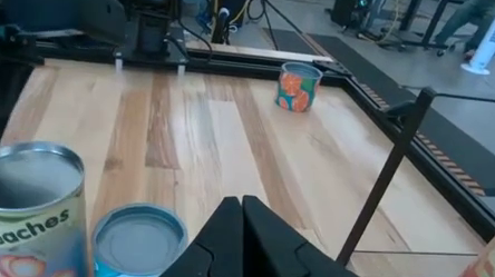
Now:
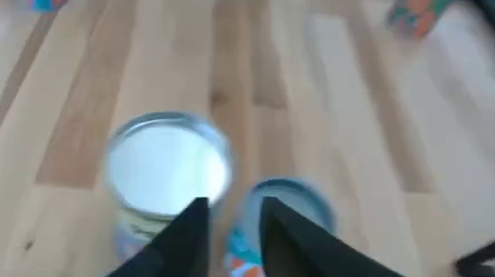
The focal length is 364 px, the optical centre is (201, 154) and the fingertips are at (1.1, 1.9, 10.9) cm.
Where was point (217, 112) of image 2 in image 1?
[110, 174]
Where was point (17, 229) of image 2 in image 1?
out of view
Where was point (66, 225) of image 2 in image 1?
out of view
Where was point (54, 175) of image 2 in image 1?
out of view
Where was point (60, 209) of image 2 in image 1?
out of view
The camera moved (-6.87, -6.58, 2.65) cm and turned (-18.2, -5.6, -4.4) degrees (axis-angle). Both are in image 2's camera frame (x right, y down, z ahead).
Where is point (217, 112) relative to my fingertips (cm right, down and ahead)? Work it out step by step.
Same point in image 1: (110, 174)
Lens distortion: small
With the camera's turn undone = (110, 174) rotated by (18.2, 5.6, 4.4) degrees = (148, 51)
Parallax in x = 148 - 217 = -69 px
Pixels from centre = 148 - 201 = -53 px
Depth = (focal length * move right - pixels from centre * move ahead) / parallax = (364 * (-6.87) - (-53) * 2.65) / (-69) = (-2500.68 - (-140.45)) / (-69) = -2360.23 / (-69) = 34.2 cm
Right of the camera = (x - centre x) * depth / focal length = (217 - 201) * 34.2 / 364 = 1.5 cm
Down from the camera = (y - centre y) * depth / focal length = (112 - 154) * 34.2 / 364 = -3.9 cm
From the fingertips = (right, down, depth) - fingertips = (1.5, -3.9, 34.2) - (1.1, 1.9, 10.9) = (0.4, -5.8, 23.3) cm
If I closed now, would that point be between the fingertips? no
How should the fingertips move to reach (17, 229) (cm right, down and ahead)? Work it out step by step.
Same point in image 1: out of view, so can't triangulate
Depth by eye: about 25.1 cm
Right of the camera: about -12.8 cm
Down from the camera: about 5.3 cm
From the fingertips = (right, down, depth) - fingertips = (-12.8, 5.3, 25.1) - (1.1, 1.9, 10.9) = (-13.9, 3.4, 14.2) cm
If I closed now, would that point be between the fingertips? no
